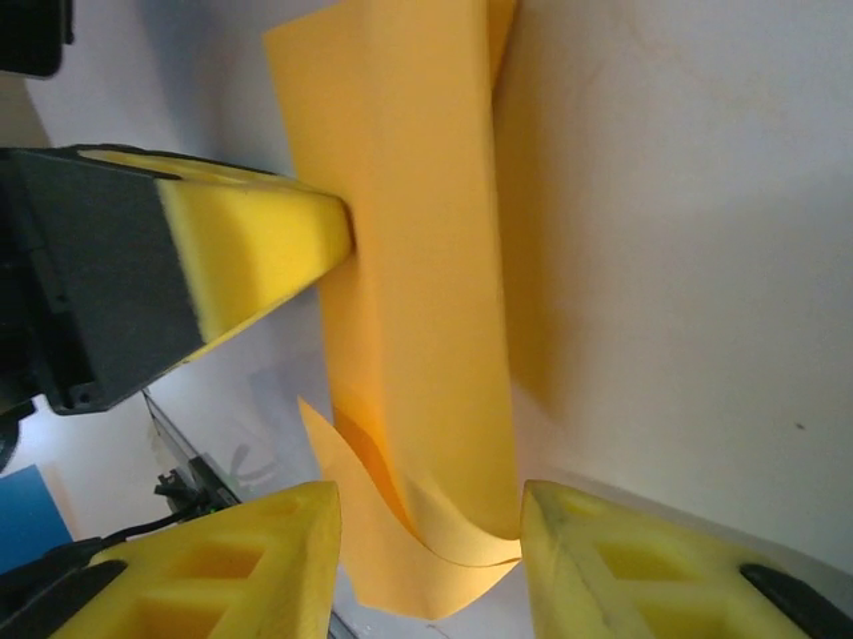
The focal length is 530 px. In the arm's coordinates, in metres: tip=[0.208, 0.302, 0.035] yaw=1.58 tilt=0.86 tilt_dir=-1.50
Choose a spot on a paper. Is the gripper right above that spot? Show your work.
Paper: pixel (383, 80)
Spot straight below the gripper: (458, 488)
Offset right in the image ≈ -0.025 m
Offset up in the image ≈ 0.068 m
Image right, in the arm's axes = (cos(yaw), sin(yaw)) = (cos(1.58), sin(1.58)) = (-0.009, 1.000)
Image up, in the arm's axes = (-sin(yaw), cos(yaw)) = (-1.000, -0.009)
Move = offset right × image right + offset up × image up = -0.025 × (-0.009, 1.000) + 0.068 × (-1.000, -0.009) = (-0.068, -0.026) m
New position = tip + move = (0.208, 0.302) + (-0.068, -0.026) = (0.140, 0.276) m
Distance to move = √((-0.068)² + (-0.026)²) = 0.073 m
Lined up (within 0.02 m)? 0.073 ≥ 0.02, so no
